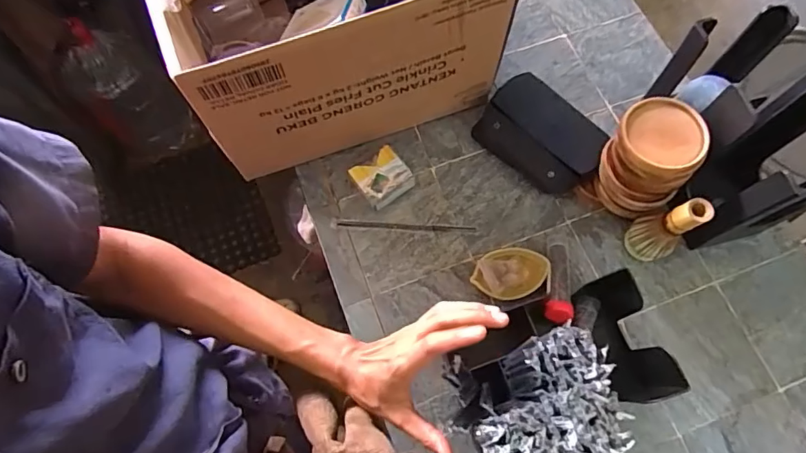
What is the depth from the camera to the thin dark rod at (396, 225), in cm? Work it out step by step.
Opposite edges: (334, 222), (477, 230)
True size parallel to the image plane ~ 20.1 cm
Apparent size = sqrt((477 - 334)**2 + (230 - 222)**2) = 143 px
Focal length ~ 490 px
Depth = focal length * true size / apparent size = 490 * 20.1 / 143 = 68.9 cm
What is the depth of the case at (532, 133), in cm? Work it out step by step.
Opposite edges: (491, 97), (592, 174)
True size parallel to the image plane ~ 18.3 cm
Apparent size = sqrt((592 - 491)**2 + (174 - 97)**2) = 127 px
Depth = focal length * true size / apparent size = 490 * 18.3 / 127 = 70.6 cm
